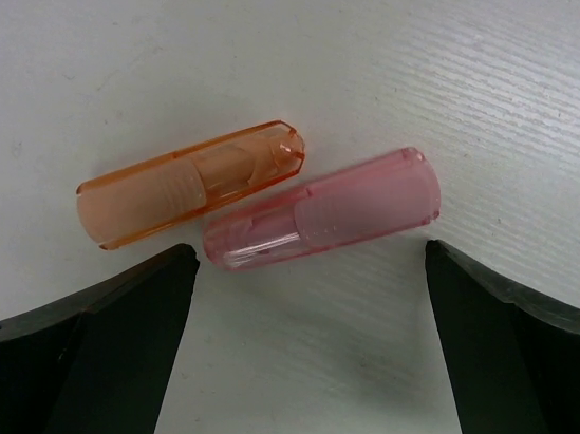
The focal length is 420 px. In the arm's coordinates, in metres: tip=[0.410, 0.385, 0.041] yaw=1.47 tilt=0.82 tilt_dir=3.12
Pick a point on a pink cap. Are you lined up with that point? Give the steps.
Pink cap: pixel (387, 194)
Spot straight below the gripper: (310, 250)
Error right in the image ≈ 0.027 m
Error up in the image ≈ 0.020 m
Image right, in the arm's axes = (cos(yaw), sin(yaw)) = (cos(1.47), sin(1.47)) = (0.101, 0.995)
Image up, in the arm's axes = (-sin(yaw), cos(yaw)) = (-0.995, 0.101)
Move = error right × image right + error up × image up = 0.027 × (0.101, 0.995) + 0.020 × (-0.995, 0.101) = (-0.017, 0.029) m
Goal = tip + move = (0.410, 0.385) + (-0.017, 0.029) = (0.393, 0.414) m
Distance to move = √((-0.017)² + 0.029²) = 0.034 m
Lined up (within 0.02 m)? 0.034 ≥ 0.02, so no
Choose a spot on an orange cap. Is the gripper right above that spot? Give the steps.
Orange cap: pixel (139, 200)
Spot straight below the gripper: (310, 250)
Error right in the image ≈ -0.060 m
Error up in the image ≈ 0.019 m
Image right, in the arm's axes = (cos(yaw), sin(yaw)) = (cos(1.47), sin(1.47)) = (0.101, 0.995)
Image up, in the arm's axes = (-sin(yaw), cos(yaw)) = (-0.995, 0.101)
Move = error right × image right + error up × image up = -0.060 × (0.101, 0.995) + 0.019 × (-0.995, 0.101) = (-0.025, -0.058) m
Goal = tip + move = (0.410, 0.385) + (-0.025, -0.058) = (0.385, 0.327) m
Distance to move = √((-0.025)² + (-0.058)²) = 0.063 m
Lined up (within 0.02 m)? 0.063 ≥ 0.02, so no
